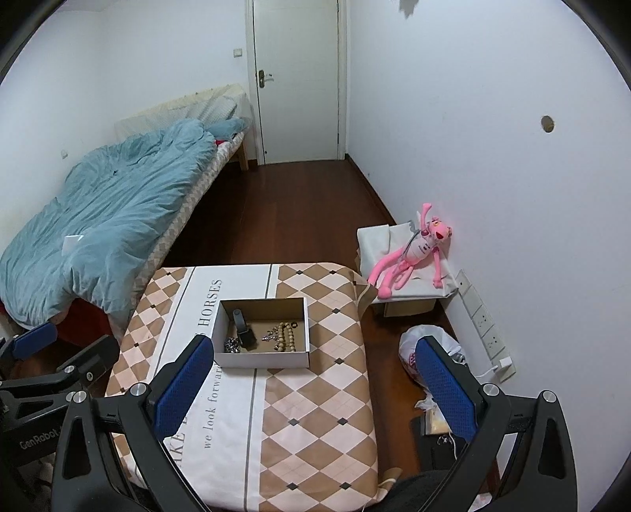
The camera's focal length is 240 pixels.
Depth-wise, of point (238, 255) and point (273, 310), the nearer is point (273, 310).
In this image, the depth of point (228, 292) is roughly 56.6 centimetres.
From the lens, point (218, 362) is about 40.7 centimetres away.
